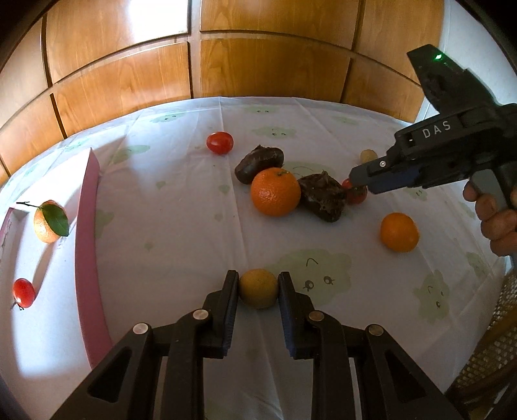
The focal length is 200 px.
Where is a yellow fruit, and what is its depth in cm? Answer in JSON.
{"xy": [258, 292], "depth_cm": 10.2}
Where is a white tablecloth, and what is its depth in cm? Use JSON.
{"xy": [181, 233], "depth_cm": 14.2}
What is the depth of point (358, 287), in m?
0.12
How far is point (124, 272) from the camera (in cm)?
11.5
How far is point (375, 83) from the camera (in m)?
0.38
